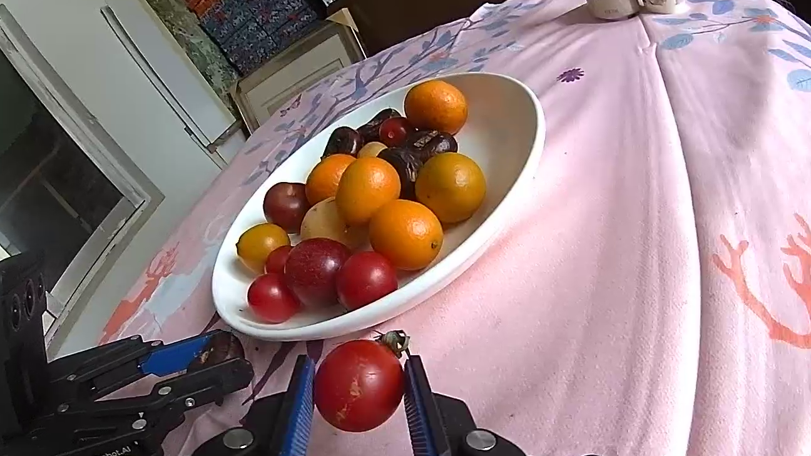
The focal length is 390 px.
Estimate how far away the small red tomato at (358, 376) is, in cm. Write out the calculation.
Real size ≈ 2.9 cm
Edge pixels: (358, 340), (358, 431)
Size in pixels = 431 - 340 = 91 px
Distance from the camera = focal length × real size / size in pixels = 390 × 2.9 / 91 = 12.4 cm
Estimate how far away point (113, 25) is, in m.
1.107
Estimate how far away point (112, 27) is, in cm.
110.9
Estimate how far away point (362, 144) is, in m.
0.299
